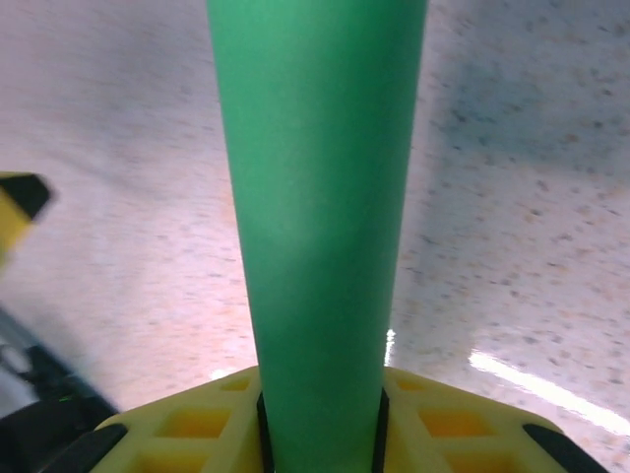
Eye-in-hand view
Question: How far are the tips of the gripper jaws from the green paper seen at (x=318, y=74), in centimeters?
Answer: 7.3 cm

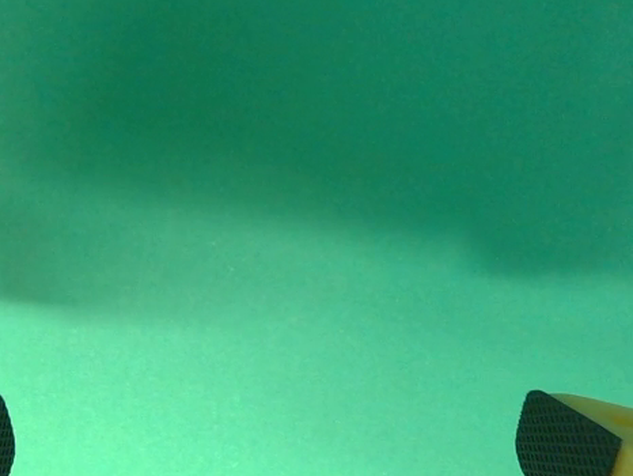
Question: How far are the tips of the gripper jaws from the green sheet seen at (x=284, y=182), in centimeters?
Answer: 4.6 cm

